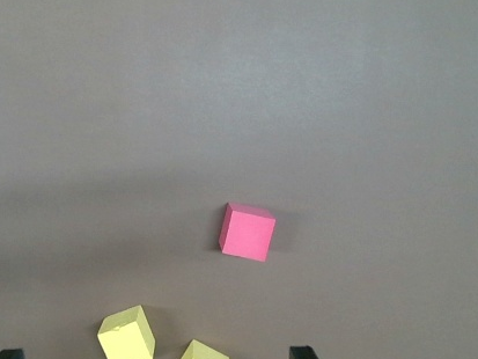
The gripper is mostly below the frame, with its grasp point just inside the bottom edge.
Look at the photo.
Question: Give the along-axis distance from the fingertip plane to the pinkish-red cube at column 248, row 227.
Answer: around 42.2 cm

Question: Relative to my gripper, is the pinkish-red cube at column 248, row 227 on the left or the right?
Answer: right

